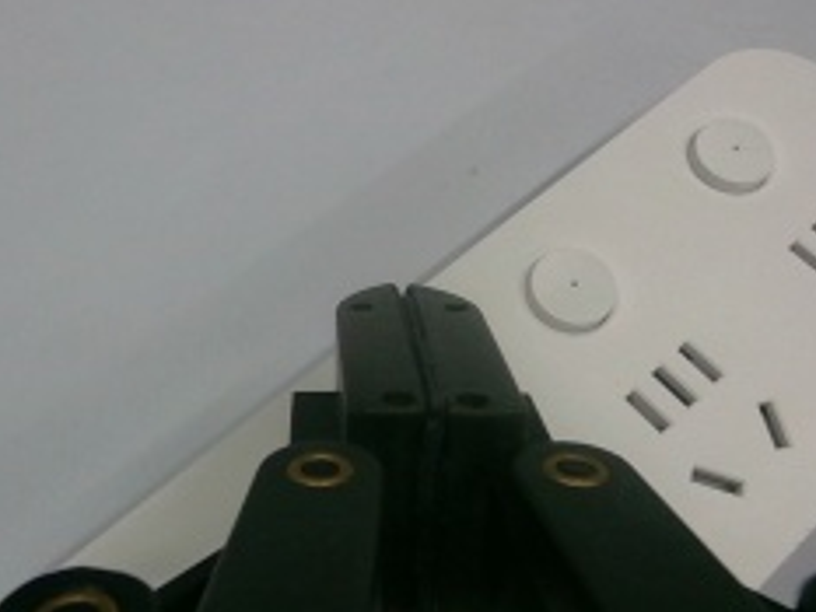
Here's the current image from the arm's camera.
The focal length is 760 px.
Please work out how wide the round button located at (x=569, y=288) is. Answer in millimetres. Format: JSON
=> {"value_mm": 14}
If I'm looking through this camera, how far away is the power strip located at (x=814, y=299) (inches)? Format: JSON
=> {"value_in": 5.0}
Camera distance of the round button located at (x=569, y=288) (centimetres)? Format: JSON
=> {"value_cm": 12.4}
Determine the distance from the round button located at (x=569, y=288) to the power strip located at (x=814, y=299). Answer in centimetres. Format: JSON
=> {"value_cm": 4.2}
